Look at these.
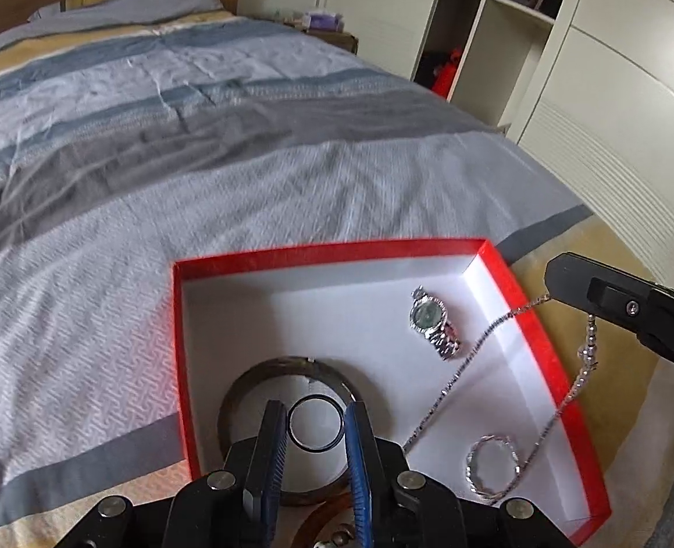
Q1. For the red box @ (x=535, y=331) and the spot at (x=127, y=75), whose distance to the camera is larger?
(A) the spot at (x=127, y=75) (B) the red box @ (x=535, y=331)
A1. (A) the spot at (x=127, y=75)

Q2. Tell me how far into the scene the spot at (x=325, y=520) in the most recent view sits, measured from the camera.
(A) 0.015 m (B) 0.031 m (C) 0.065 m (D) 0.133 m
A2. (D) 0.133 m

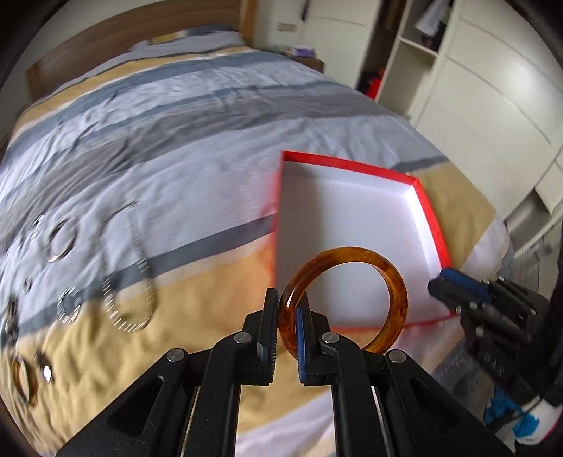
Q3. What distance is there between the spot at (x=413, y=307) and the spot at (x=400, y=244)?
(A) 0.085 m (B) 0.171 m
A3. (A) 0.085 m

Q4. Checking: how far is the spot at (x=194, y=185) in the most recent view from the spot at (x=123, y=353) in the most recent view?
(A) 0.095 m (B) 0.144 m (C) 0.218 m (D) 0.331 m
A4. (C) 0.218 m

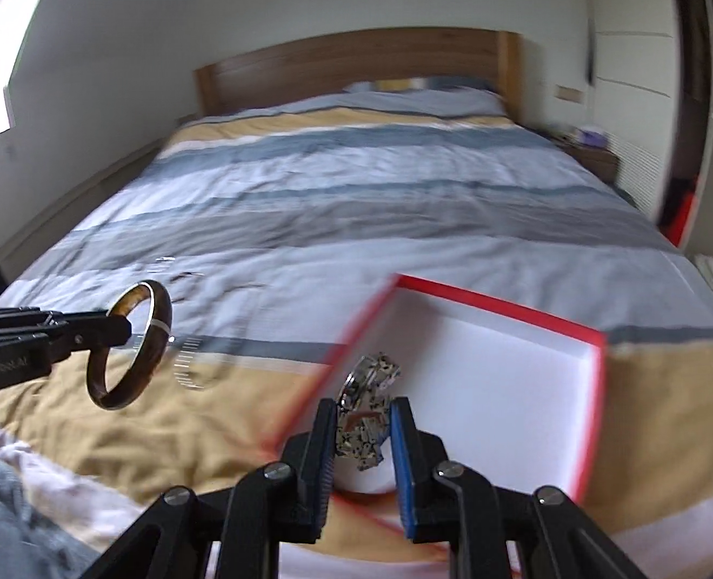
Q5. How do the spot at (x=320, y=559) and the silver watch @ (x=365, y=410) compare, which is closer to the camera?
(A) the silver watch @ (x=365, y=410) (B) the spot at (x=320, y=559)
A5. (A) the silver watch @ (x=365, y=410)

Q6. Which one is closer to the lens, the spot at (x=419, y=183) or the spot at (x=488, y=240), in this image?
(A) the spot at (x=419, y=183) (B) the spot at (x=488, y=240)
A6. (B) the spot at (x=488, y=240)

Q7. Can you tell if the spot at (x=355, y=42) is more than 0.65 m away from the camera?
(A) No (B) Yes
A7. (B) Yes

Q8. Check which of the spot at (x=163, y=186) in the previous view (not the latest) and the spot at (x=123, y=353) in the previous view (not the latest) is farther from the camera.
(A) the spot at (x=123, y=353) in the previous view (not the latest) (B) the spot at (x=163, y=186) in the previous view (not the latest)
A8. (B) the spot at (x=163, y=186) in the previous view (not the latest)

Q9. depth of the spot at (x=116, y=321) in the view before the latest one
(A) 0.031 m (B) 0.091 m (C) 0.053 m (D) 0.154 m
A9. (D) 0.154 m

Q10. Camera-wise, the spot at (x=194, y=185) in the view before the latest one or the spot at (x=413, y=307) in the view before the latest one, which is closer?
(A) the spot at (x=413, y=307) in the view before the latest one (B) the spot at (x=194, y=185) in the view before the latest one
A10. (A) the spot at (x=413, y=307) in the view before the latest one

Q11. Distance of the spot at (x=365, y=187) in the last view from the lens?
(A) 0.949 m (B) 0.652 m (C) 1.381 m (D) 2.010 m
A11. (B) 0.652 m

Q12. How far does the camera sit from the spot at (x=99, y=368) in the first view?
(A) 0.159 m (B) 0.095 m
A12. (A) 0.159 m

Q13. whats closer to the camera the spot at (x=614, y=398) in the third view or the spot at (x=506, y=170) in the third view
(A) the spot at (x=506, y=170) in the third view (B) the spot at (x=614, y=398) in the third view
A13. (B) the spot at (x=614, y=398) in the third view

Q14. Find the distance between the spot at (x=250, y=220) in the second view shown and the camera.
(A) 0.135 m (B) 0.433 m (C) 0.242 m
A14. (C) 0.242 m

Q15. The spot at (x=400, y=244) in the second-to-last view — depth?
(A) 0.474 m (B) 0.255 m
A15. (B) 0.255 m

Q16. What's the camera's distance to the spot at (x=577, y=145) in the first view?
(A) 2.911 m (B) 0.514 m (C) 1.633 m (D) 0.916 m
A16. (D) 0.916 m

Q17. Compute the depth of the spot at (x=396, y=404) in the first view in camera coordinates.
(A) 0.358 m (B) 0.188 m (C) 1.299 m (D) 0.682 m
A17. (B) 0.188 m

